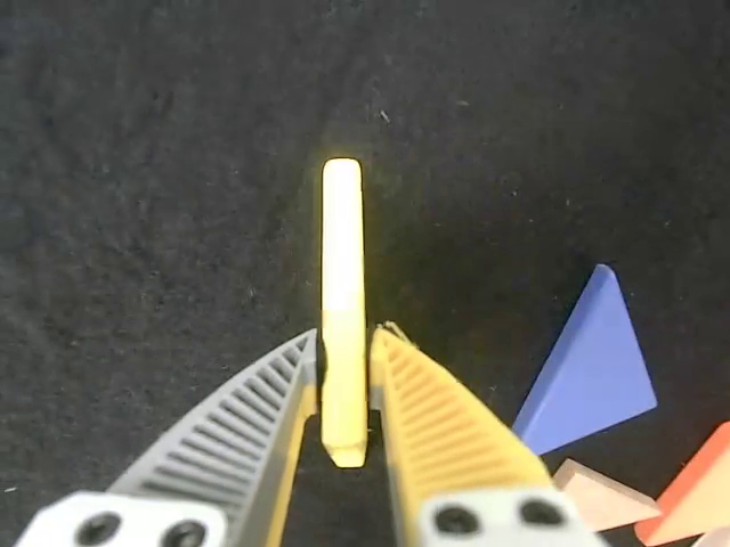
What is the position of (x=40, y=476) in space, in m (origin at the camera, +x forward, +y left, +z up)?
(0.155, 0.093, -0.063)

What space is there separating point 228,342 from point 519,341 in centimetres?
7.8

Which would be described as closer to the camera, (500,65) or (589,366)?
(500,65)

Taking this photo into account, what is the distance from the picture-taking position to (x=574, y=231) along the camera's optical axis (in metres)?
0.128

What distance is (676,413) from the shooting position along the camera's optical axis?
14.9cm

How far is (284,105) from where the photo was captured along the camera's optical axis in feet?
0.380

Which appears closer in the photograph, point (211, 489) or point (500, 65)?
point (211, 489)

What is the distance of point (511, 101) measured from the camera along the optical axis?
117mm

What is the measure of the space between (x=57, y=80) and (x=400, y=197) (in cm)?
8.0

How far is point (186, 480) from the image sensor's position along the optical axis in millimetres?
81

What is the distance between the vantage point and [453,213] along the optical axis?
0.127 metres

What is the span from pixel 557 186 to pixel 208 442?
9.5 centimetres

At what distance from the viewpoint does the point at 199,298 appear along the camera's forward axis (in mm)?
134

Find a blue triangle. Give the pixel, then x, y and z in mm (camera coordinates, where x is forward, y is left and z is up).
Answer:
(592, 365), at (135, -62, -25)

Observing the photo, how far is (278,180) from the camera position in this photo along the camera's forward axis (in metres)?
0.122

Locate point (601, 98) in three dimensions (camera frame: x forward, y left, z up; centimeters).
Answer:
(11.7, -5.6, 3.8)

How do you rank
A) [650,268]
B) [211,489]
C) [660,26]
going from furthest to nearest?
[650,268] > [660,26] > [211,489]

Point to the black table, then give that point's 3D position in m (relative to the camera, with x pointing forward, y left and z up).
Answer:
(172,172), at (0.121, 0.042, 0.022)

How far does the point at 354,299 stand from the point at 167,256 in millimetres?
49
